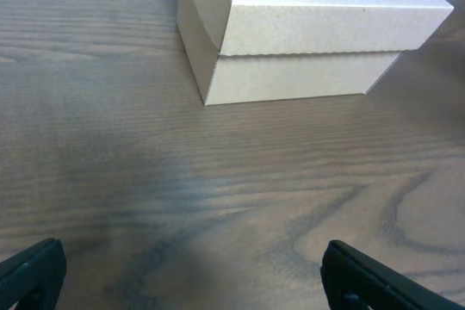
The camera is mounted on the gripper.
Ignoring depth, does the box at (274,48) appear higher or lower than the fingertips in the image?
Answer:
Higher.
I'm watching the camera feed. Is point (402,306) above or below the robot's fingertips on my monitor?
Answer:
Below.
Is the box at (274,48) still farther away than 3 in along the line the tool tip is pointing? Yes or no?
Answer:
Yes.
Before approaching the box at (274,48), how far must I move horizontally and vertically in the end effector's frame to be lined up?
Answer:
Right 2.5 in, up 2.0 in.
